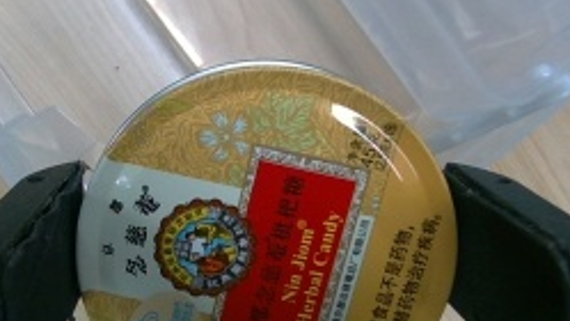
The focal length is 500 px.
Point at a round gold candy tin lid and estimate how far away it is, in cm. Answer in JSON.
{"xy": [268, 223], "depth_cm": 8.5}
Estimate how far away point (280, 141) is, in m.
0.083
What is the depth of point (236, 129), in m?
0.083
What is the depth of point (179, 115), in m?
0.083
